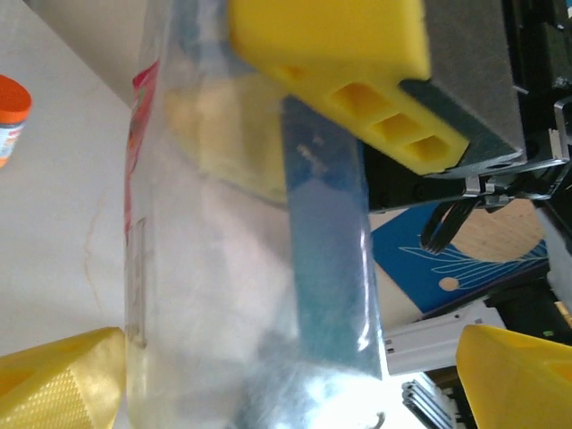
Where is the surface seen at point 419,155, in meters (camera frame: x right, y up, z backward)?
(0.033, 0.014, -0.087)

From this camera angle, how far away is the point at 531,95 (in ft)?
0.318

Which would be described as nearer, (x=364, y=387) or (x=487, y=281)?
(x=364, y=387)

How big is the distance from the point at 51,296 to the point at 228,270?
0.412 meters

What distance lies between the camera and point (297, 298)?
0.229 ft

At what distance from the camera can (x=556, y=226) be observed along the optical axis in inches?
8.61

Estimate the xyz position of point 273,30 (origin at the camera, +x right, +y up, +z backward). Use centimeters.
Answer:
(-0.3, 3.4, -6.6)

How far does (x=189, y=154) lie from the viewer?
69 mm

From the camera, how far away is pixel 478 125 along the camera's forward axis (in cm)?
7.1

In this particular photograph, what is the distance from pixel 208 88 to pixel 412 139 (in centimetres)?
4.7

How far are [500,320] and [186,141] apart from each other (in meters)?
0.441

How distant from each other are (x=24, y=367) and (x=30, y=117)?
540 millimetres

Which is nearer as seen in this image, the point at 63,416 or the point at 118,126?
the point at 63,416

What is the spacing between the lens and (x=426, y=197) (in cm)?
12.2

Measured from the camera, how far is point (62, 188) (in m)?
0.462

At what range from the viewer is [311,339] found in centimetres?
6.9

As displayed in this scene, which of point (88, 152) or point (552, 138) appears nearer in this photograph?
point (552, 138)

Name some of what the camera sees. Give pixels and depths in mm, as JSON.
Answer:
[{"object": "small orange-capped bottle", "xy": [11, 117], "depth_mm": 355}]
